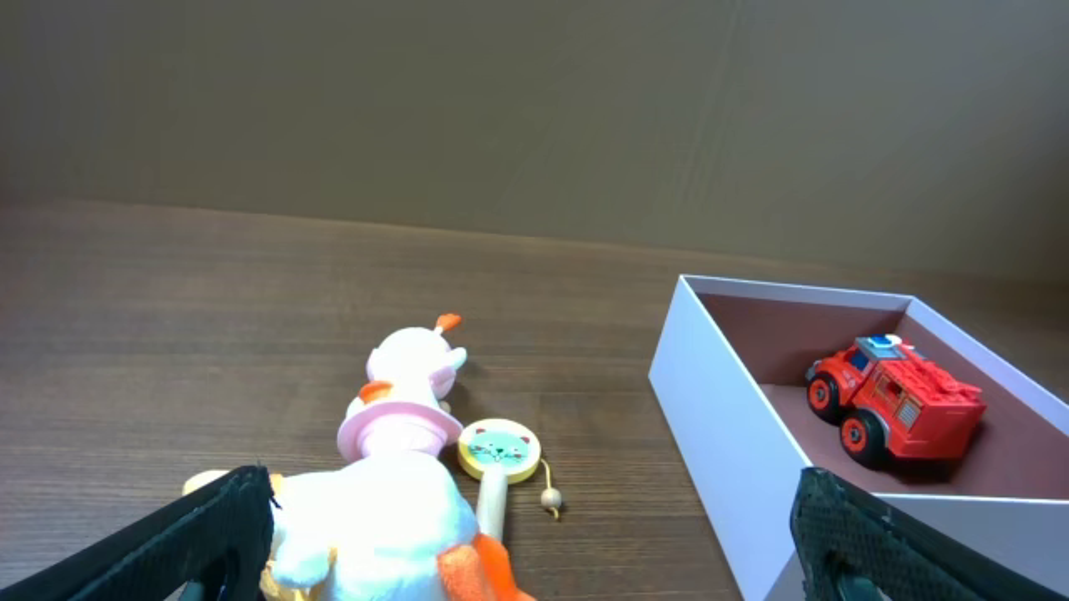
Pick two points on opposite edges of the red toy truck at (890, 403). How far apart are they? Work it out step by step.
Actual size ≈ 8.2 cm
Edge pixels: (855, 458), (921, 355)
Size in the image = √((921 − 855)² + (458 − 355)²) = 122 px
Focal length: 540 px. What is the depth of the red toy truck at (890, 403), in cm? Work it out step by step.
Distance = focal length × actual size ÷ size in the image = 540 × 8.2 ÷ 122 = 36.3 cm
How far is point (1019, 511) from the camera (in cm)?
23.0
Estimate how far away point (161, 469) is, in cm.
29.0
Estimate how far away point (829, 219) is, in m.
0.667
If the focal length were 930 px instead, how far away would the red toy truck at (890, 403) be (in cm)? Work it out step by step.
Distance = focal length × actual size ÷ size in the image = 930 × 8.2 ÷ 122 = 62.5 cm
